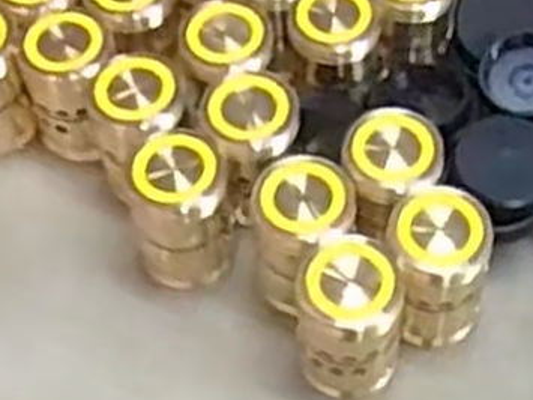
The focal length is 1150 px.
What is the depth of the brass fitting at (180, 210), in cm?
45.6
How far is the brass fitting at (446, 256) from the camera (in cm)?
44.5
